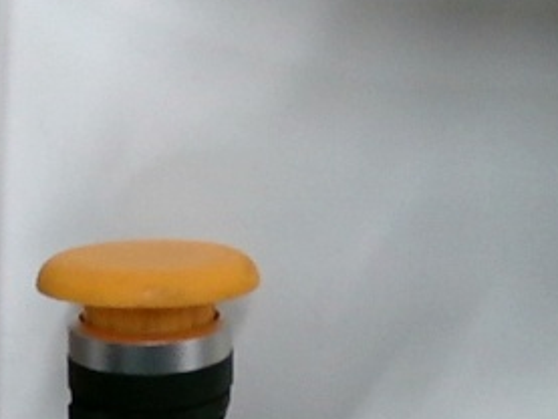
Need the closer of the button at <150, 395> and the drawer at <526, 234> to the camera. The button.
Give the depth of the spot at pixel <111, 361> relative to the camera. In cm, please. About 14 centimeters.
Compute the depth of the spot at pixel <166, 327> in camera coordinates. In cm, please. About 15 centimeters.
